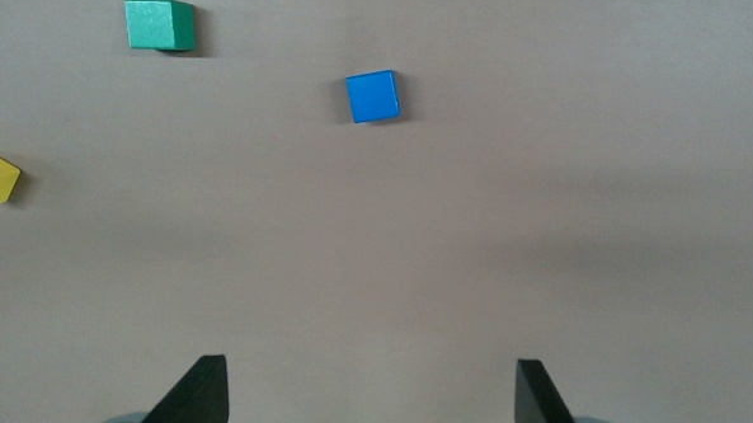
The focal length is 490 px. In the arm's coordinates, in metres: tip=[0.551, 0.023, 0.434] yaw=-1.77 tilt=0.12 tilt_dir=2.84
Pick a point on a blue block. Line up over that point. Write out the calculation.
Blue block: at (373, 93)
Spot straight below the gripper: (400, 157)
Gap right in the picture ≈ -0.027 m
Gap up in the picture ≈ 0.076 m
Picture right, in the arm's axes = (cos(yaw), sin(yaw)) = (cos(-1.77), sin(-1.77)) = (-0.198, -0.980)
Picture up, in the arm's axes = (-sin(yaw), cos(yaw)) = (0.980, -0.198)
Move = gap right × picture right + gap up × picture up = -0.027 × (-0.198, -0.980) + 0.076 × (0.980, -0.198) = (0.080, 0.011) m
New position = tip + move = (0.551, 0.023) + (0.080, 0.011) = (0.631, 0.034) m
Distance to move = √(0.080² + 0.011²) = 0.081 m
Lined up already (within 0.02 m)? 0.081 ≥ 0.02, so no
